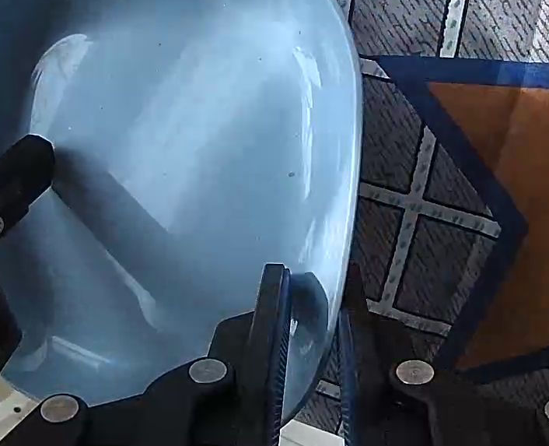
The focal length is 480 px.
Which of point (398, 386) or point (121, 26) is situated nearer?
point (398, 386)

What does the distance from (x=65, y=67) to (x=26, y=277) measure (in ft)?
0.243

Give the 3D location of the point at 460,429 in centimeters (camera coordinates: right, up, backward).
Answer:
(2.8, -3.3, -6.5)

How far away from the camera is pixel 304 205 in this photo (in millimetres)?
129

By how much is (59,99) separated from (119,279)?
0.063m

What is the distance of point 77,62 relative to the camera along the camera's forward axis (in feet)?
0.470

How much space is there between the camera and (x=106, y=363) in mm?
149

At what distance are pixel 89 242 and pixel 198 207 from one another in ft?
0.144

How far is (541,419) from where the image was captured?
67 mm

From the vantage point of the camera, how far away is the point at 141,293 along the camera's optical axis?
0.493 ft

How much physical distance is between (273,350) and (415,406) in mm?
29

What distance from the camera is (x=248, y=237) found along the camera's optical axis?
13.7 cm

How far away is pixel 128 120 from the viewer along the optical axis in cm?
14.1

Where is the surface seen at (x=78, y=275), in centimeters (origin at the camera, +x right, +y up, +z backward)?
(-6.7, -1.9, -15.4)

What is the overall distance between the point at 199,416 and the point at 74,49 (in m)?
0.124

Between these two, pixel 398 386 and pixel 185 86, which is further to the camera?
pixel 185 86

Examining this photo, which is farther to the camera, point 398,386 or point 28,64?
point 28,64

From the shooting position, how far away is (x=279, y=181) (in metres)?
0.131

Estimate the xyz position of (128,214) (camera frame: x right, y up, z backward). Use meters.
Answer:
(-0.046, 0.002, -0.147)

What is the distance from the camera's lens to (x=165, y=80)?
135 mm

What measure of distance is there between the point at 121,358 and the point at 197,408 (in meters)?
0.087
